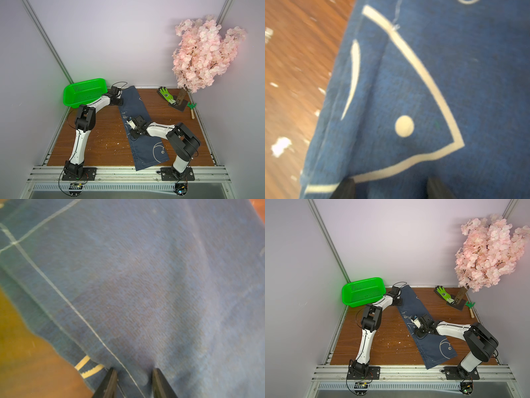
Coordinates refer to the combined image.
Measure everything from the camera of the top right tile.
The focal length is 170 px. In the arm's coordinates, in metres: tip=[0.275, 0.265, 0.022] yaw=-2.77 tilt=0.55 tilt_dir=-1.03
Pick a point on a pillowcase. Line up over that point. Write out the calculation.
Pillowcase: pixel (500, 97)
Going straight down, the gripper lands at: (388, 189)
Offset right in the picture ≈ 0.061 m
Offset up in the picture ≈ 0.047 m
Picture right, in the arm's axes = (cos(yaw), sin(yaw)) = (cos(-2.77), sin(-2.77)) = (-0.932, -0.363)
Picture up, in the arm's axes = (-sin(yaw), cos(yaw)) = (0.363, -0.932)
Move = offset right × picture right + offset up × picture up = 0.061 × (-0.932, -0.363) + 0.047 × (0.363, -0.932) = (-0.040, -0.066) m
Target = tip + move = (0.275, 0.265) + (-0.040, -0.066) = (0.235, 0.199) m
Length of the move = √((-0.040)² + (-0.066)²) = 0.077 m
Lined up before the move (within 0.02 m)? 0.077 ≥ 0.02, so no
